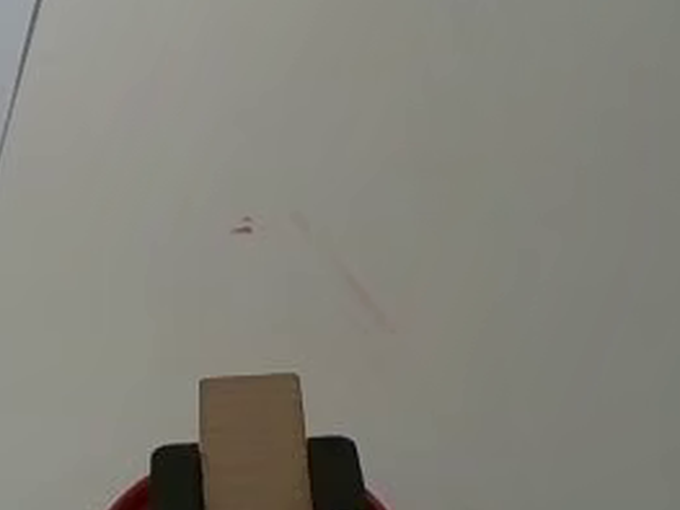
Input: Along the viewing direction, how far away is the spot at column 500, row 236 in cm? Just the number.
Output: 26.6
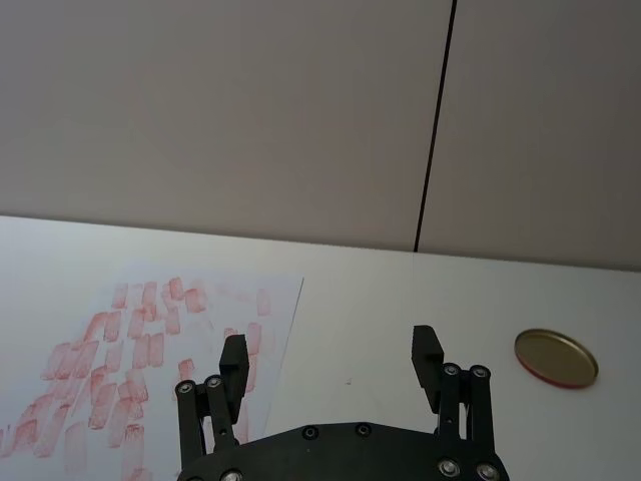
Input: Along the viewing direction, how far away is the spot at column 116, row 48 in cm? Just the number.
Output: 42.4
